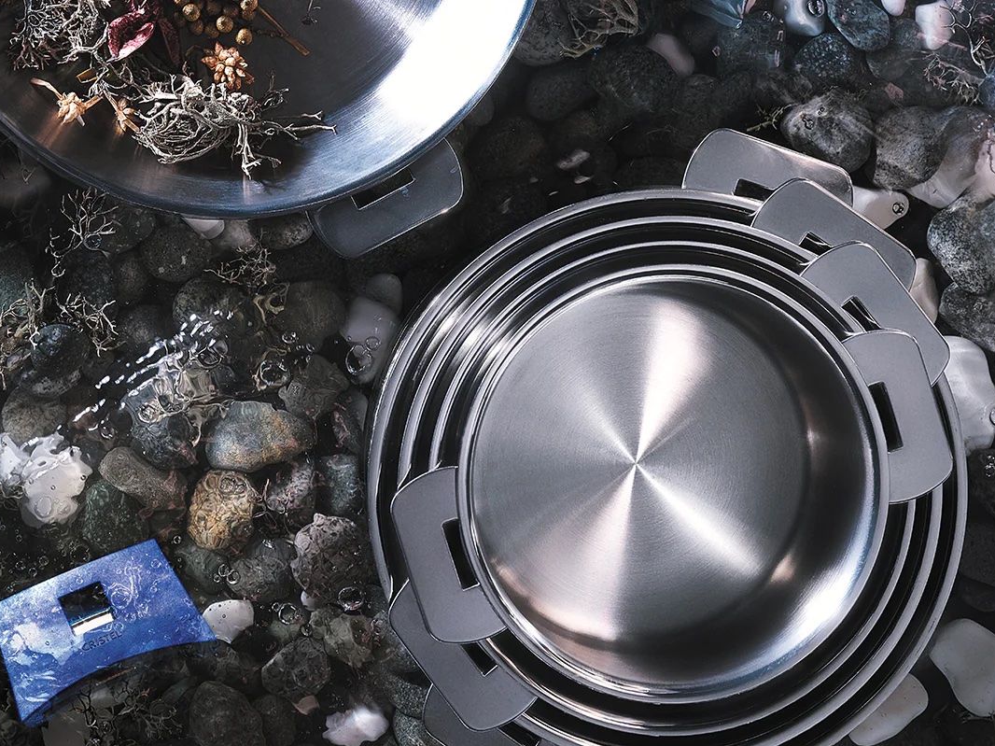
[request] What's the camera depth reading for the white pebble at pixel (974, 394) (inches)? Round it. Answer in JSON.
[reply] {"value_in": 19}
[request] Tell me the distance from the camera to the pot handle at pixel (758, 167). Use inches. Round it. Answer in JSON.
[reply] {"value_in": 19}
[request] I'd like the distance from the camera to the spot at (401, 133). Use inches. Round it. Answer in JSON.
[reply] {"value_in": 17}
